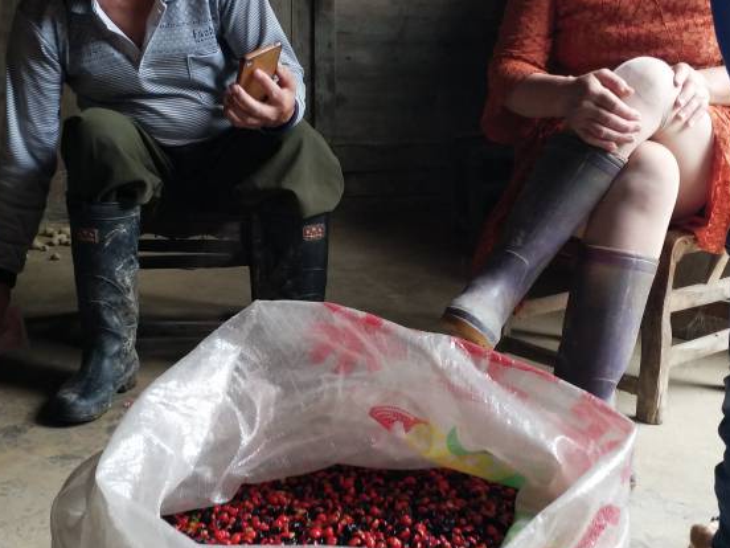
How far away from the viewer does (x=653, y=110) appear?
1.65 metres

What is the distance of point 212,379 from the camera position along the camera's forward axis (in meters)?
1.06

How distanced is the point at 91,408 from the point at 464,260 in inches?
71.8

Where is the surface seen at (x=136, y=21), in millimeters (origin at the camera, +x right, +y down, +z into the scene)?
(-487, -537, 2105)

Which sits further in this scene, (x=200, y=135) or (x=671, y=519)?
(x=200, y=135)

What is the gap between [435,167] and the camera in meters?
4.37

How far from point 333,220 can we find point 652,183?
8.22 feet

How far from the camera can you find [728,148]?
1.78m

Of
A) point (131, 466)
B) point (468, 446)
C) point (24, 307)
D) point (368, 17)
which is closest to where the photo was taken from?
point (131, 466)

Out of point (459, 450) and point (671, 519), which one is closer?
point (459, 450)

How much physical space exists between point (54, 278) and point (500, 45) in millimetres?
1829

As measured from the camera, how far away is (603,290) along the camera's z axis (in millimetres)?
1594

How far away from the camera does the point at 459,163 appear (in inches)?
156

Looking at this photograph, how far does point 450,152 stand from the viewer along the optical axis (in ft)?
14.4

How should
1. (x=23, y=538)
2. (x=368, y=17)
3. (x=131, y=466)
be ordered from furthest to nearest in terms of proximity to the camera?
(x=368, y=17) → (x=23, y=538) → (x=131, y=466)

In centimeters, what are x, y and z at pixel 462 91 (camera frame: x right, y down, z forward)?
(42, -79, 433)

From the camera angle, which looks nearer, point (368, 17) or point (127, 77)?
point (127, 77)

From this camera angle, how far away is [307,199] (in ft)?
6.86

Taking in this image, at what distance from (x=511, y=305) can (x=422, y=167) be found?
9.14 ft

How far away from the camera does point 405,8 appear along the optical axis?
417 centimetres

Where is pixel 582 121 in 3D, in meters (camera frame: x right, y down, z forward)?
(0.35, -0.25, 1.62)

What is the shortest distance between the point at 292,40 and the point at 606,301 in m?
2.80

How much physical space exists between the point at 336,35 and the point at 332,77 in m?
0.17
